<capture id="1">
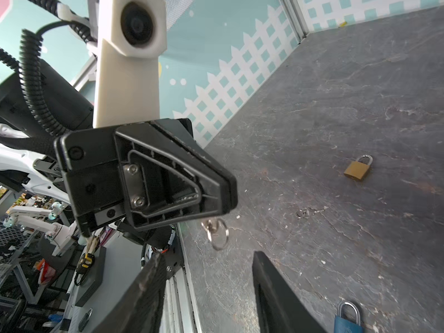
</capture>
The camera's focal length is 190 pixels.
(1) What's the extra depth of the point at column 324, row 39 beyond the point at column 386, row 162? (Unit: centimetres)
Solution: 28
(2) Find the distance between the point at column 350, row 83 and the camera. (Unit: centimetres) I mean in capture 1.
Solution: 42
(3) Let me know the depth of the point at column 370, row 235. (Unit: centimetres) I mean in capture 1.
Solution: 26
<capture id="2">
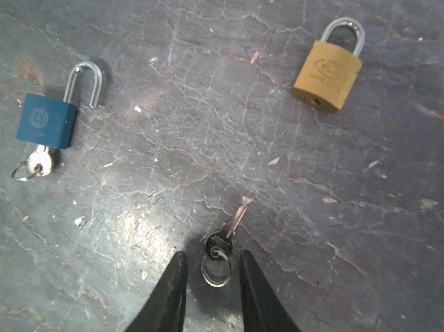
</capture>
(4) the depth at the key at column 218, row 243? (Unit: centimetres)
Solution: 10
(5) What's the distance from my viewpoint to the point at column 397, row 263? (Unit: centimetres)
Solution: 10
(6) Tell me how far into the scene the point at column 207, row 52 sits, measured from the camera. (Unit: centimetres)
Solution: 10
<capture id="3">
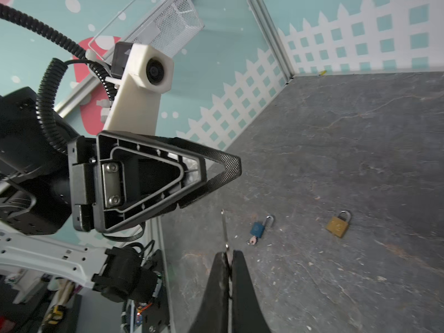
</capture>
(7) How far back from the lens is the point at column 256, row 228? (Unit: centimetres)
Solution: 39
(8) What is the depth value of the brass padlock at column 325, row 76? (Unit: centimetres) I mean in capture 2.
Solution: 9
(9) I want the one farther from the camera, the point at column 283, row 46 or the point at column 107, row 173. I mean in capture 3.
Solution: point at column 283, row 46
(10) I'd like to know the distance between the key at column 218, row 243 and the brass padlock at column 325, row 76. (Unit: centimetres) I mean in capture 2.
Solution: 9
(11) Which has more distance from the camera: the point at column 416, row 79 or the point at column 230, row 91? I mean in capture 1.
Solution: point at column 230, row 91
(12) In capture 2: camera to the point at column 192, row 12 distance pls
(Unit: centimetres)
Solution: 10
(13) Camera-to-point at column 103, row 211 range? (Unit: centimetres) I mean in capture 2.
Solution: 10
